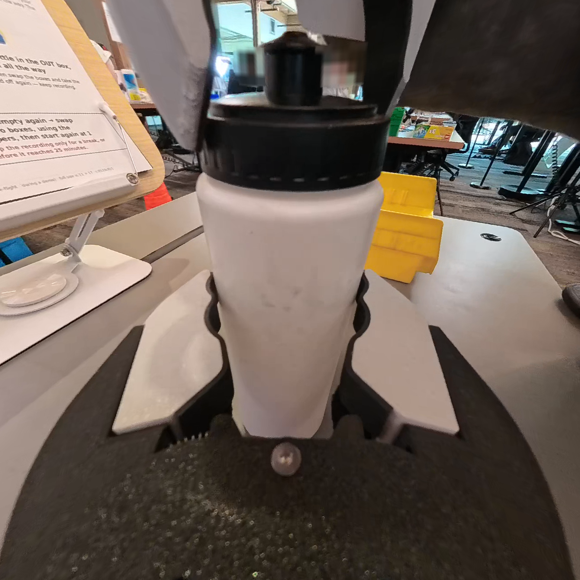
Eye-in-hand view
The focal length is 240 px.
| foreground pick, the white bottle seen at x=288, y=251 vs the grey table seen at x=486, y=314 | the white bottle |
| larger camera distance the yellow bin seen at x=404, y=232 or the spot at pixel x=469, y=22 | the yellow bin seen at x=404, y=232 |
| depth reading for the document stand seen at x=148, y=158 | 30.9 cm |
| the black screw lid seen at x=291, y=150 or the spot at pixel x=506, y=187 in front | the black screw lid seen at x=291, y=150 |
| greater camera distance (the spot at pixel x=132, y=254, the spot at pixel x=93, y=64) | the spot at pixel x=132, y=254 |
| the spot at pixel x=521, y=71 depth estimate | 16.3 cm |
